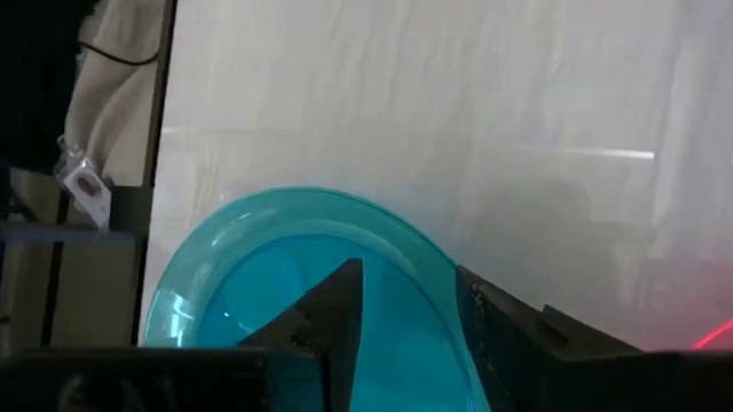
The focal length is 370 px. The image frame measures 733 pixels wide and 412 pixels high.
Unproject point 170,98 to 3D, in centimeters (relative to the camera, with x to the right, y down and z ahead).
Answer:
(-10.8, -5.9, 20.1)

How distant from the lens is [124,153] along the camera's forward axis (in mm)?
415

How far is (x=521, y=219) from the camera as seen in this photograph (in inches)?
4.99

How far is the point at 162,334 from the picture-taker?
0.181 m

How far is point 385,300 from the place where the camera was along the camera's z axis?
14.2cm

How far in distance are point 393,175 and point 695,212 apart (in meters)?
0.096

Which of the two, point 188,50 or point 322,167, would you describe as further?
point 188,50

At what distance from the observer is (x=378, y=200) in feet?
0.489

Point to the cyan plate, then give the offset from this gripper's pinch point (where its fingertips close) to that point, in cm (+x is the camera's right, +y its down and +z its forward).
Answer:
(253,287), offset (-6.2, 1.8, 5.8)

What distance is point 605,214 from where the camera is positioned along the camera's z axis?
0.117m

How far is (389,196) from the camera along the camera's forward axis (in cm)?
14.7

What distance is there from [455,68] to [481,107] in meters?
0.018

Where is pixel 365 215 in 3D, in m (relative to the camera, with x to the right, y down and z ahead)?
(-0.001, 0.003, 0.145)

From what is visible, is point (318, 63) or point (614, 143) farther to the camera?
point (318, 63)

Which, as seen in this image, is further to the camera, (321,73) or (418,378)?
(321,73)

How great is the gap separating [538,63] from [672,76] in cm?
3.8

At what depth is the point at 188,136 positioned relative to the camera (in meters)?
0.195
